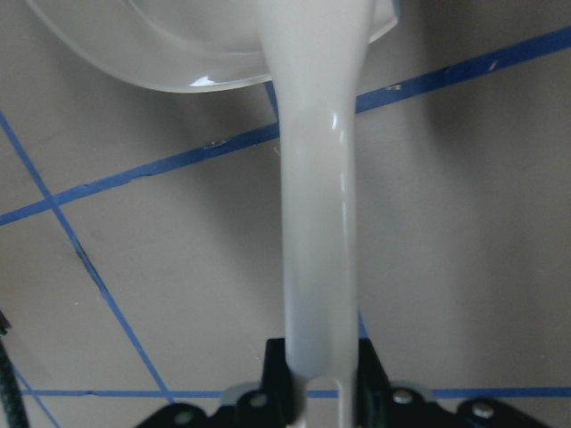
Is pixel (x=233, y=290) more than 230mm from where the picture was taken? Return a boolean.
True
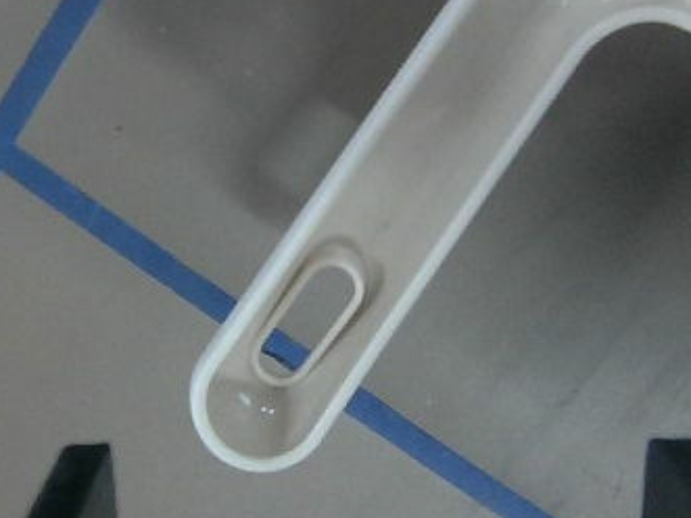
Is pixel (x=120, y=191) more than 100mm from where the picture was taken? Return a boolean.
True
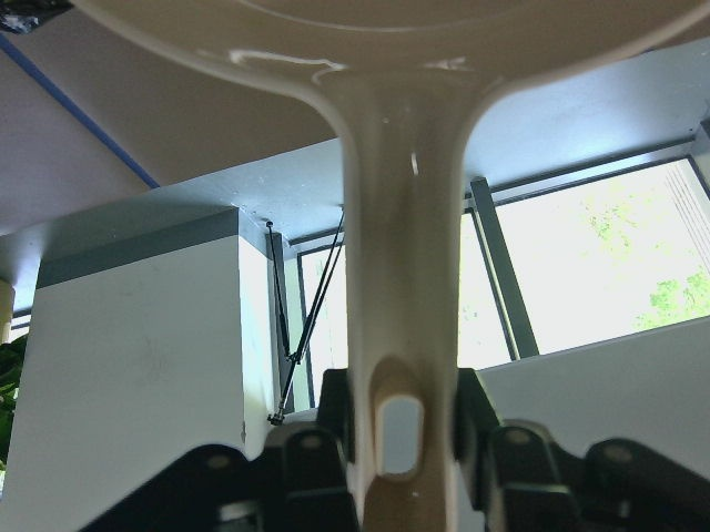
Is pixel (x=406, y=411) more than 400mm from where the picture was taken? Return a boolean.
False
